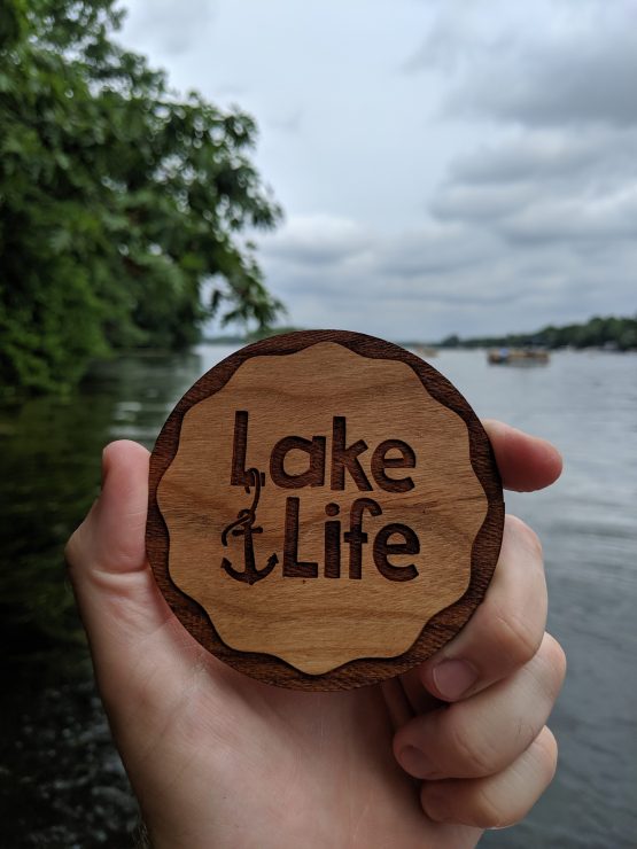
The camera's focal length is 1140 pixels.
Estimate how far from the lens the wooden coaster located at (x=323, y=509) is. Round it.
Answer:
30 centimeters
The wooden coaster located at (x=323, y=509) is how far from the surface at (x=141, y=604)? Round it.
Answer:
6 centimeters
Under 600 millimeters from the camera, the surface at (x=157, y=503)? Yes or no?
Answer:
Yes
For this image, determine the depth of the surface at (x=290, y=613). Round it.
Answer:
30 centimeters
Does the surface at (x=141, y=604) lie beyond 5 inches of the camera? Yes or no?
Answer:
Yes
